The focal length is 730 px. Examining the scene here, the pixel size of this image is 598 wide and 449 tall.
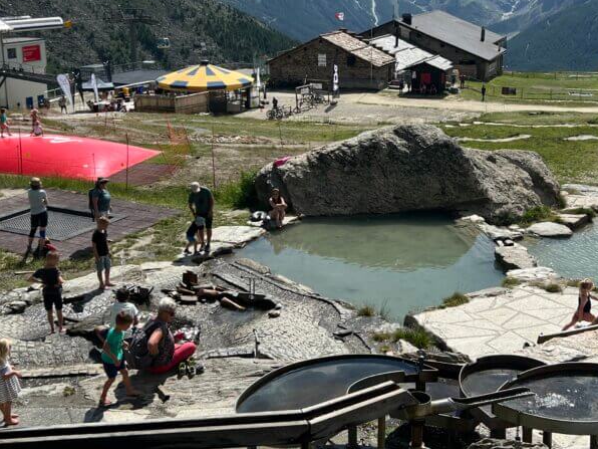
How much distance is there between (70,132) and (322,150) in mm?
16893

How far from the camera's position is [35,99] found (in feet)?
230

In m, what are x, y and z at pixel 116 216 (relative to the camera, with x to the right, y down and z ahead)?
(-5.50, -0.28, 22.67)

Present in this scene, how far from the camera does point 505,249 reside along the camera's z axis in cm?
2084

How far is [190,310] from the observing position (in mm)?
15708

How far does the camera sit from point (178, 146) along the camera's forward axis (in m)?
33.2

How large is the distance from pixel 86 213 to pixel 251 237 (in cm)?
516

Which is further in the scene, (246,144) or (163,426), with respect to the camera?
(246,144)

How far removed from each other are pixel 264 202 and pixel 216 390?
13.4 m

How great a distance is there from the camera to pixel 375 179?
24458 mm

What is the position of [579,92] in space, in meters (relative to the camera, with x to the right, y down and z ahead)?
(26.21, -12.24, 66.05)

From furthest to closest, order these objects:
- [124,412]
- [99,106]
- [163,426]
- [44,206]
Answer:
[99,106] → [44,206] → [124,412] → [163,426]

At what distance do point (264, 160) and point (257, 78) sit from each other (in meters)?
35.1

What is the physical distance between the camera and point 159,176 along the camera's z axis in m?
27.6

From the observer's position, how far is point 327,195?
24237 mm

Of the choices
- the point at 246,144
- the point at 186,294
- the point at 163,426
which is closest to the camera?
the point at 163,426

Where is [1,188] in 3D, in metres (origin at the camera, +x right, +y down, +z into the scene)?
(-9.63, -1.22, 24.40)

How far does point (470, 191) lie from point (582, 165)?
1016cm

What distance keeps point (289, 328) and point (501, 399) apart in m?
5.95

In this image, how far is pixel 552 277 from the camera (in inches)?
716

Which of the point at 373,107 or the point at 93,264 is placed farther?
the point at 373,107

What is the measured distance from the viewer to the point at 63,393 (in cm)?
1192

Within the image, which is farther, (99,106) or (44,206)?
(99,106)
